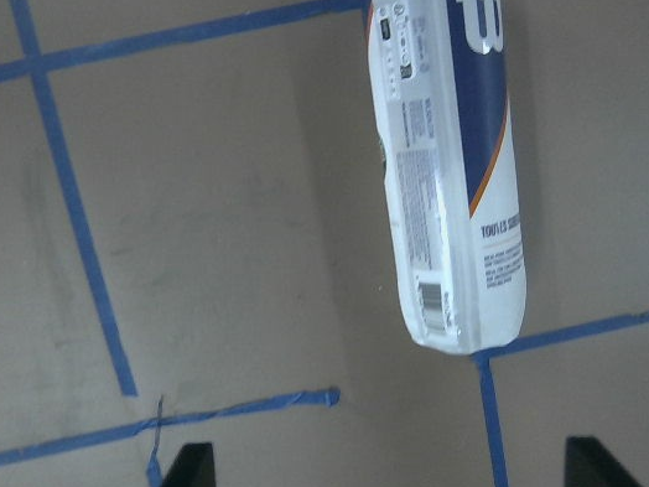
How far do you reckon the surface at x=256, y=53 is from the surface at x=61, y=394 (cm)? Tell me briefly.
Close to 25.5 centimeters.
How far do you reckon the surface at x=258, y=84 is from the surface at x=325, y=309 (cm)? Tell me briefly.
Close to 14.9 centimeters.
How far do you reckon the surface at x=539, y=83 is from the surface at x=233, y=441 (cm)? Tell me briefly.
Close to 31.1 centimeters.
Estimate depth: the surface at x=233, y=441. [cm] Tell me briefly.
Roughly 39.7 centimeters.
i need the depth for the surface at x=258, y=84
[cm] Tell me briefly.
Around 35.0 centimeters.
